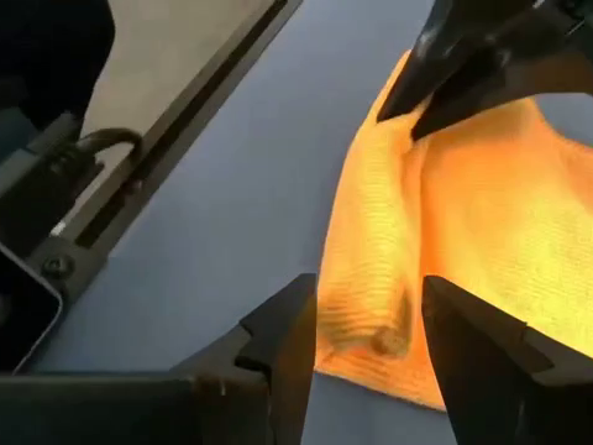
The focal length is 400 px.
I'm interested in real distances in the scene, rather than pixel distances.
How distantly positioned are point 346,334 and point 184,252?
0.220 feet

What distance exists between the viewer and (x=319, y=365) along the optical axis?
12.7 cm

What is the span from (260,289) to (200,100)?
9.8 centimetres

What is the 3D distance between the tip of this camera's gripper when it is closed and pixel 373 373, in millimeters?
35

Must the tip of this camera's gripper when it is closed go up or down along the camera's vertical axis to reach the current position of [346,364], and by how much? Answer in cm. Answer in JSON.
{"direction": "down", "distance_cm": 2.7}

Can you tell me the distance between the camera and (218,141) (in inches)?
6.95

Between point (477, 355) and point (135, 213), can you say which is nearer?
point (477, 355)

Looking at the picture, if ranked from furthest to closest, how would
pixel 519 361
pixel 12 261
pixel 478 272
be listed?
pixel 478 272 > pixel 12 261 > pixel 519 361

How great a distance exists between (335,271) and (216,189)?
6.6cm

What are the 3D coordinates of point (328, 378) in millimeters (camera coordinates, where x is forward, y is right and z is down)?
(128, 10, 51)

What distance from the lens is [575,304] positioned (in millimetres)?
145

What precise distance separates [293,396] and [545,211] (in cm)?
14.3

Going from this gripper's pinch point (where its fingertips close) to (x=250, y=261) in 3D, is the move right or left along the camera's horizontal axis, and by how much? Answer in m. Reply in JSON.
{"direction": "left", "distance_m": 0.036}

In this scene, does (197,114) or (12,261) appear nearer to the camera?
(12,261)

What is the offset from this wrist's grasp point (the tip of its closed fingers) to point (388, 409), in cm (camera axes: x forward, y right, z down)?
(1.7, 1.1, 4.1)

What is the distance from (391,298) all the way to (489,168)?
93 mm

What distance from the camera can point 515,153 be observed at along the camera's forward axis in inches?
6.78

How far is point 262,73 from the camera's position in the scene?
20.5 centimetres

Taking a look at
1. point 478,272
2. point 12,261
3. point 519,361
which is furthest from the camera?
point 478,272

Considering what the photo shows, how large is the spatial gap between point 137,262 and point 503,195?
147 mm

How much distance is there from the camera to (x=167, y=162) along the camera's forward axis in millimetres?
166

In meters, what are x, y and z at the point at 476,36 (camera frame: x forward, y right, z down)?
(0.131, 0.061, -0.063)

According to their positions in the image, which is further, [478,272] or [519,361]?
[478,272]

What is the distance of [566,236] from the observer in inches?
6.15

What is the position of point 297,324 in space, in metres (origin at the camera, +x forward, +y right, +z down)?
(0.074, 0.000, 0.019)

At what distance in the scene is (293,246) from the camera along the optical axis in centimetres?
15.3

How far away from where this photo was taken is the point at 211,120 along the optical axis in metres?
0.18
